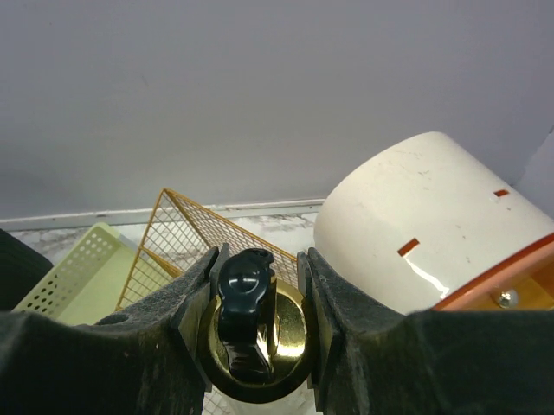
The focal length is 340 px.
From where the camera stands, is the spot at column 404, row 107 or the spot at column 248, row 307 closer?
The spot at column 248, row 307 is closest.
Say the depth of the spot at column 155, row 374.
Maybe 2.2 inches.
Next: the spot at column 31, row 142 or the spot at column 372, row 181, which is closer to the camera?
The spot at column 372, row 181 is closer to the camera.
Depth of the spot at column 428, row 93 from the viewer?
Depth: 17.4 inches.
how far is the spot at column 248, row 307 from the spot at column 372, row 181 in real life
Straight line: 12.0 inches.
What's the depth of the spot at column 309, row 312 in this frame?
It's 4.1 inches away.
